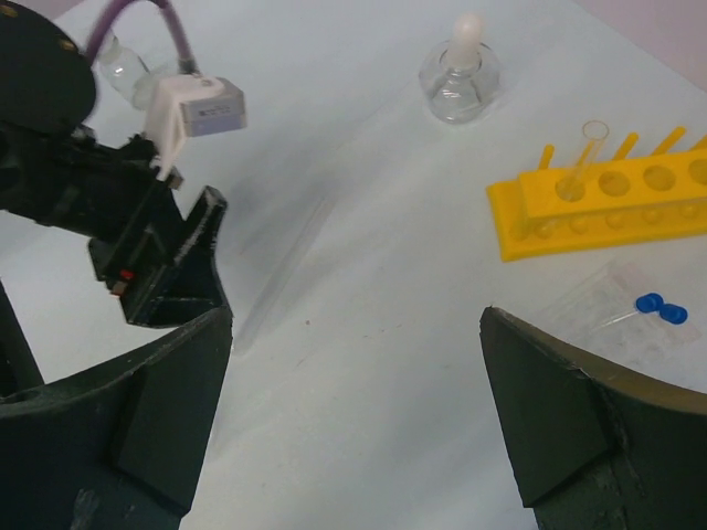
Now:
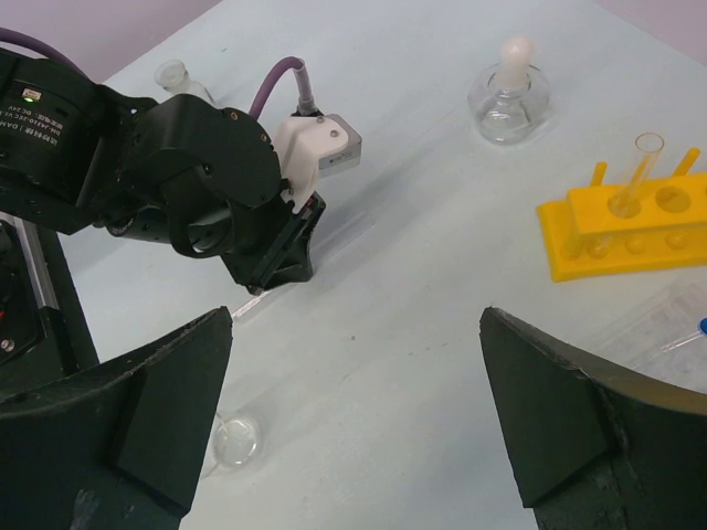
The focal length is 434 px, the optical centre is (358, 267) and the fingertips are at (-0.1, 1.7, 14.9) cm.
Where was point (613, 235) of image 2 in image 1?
[559, 218]
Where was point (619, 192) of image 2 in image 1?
[565, 176]
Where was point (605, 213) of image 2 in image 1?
[553, 196]
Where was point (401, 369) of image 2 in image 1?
[357, 352]
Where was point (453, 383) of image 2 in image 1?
[409, 364]
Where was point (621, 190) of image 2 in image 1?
[567, 174]
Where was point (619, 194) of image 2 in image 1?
[565, 178]
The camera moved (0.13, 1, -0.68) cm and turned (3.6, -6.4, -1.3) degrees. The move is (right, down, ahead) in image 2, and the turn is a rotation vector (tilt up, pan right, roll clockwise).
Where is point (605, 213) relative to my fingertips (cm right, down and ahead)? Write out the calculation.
In image 1: (553, 196)
Lens distortion: small
Without the rotation = (553, 196) rotated by (-3.6, 6.4, 1.3) degrees = (614, 226)
Shift in y = 226 - 213 = 13 px
Pixels from centre = 226 - 267 = -41 px
Depth = (focal length · move down - pixels from centre · move ahead) / shift = (434 · 1 - (-41) · (-0.68)) / 13 = (434 - 27.88) / 13 = 406.12 / 13 = 31.2 cm
Right of the camera ≈ 18.0 cm
Down from the camera ≈ -4.0 cm
Offset = (right, down, depth) - fingertips = (18.0, -4.0, 31.2) - (-0.1, 1.7, 14.9) = (18.1, -5.7, 16.3) cm
Would closing now pinch that exact spot? no
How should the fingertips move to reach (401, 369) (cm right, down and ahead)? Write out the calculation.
In image 1: (357, 352)
Lens distortion: small
Without the rotation = (357, 352) rotated by (-3.6, 6.4, 1.3) degrees = (404, 382)
Shift in y = 382 - 369 = 13 px
Pixels from centre = 382 - 267 = 115 px
Depth = (focal length · move down - pixels from centre · move ahead) / shift = (434 · 1 - 115 · (-0.68)) / 13 = (434 - (-78.2)) / 13 = 512.2 / 13 = 39.4 cm
Right of the camera = (x - centre x) · depth / focal length = (401 - 358) · 39.4 / 434 = 3.9 cm
Down from the camera = (y - centre y) · depth / focal length = (369 - 267) · 39.4 / 434 = 9.3 cm
Offset = (right, down, depth) - fingertips = (3.9, 9.3, 39.4) - (-0.1, 1.7, 14.9) = (4.0, 7.6, 24.5) cm
Would closing now pinch that exact spot? no
